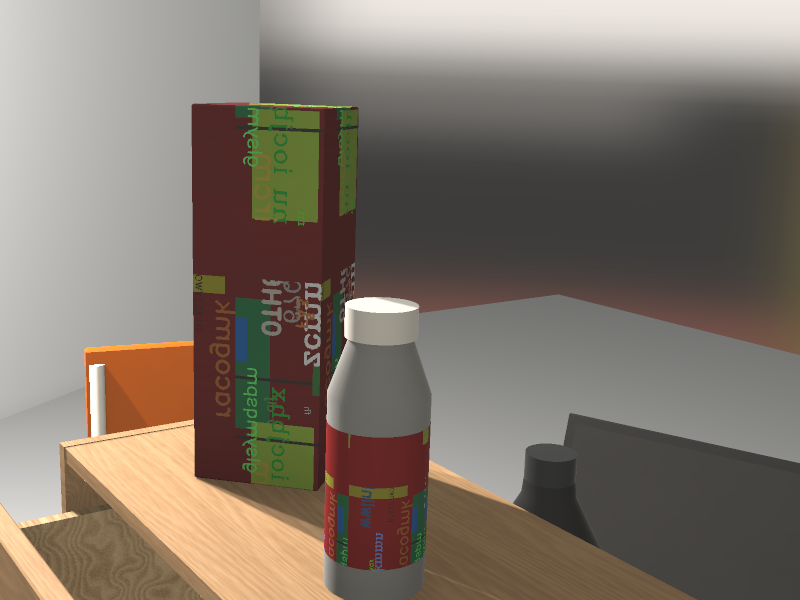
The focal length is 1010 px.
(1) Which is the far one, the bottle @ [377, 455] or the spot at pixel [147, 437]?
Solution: The spot at pixel [147, 437]
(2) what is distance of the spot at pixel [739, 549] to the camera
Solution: 3 feet
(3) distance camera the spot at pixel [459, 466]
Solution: 12 feet
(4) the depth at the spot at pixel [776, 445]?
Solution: 13 feet
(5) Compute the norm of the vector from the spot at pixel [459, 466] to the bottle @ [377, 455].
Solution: 11 feet
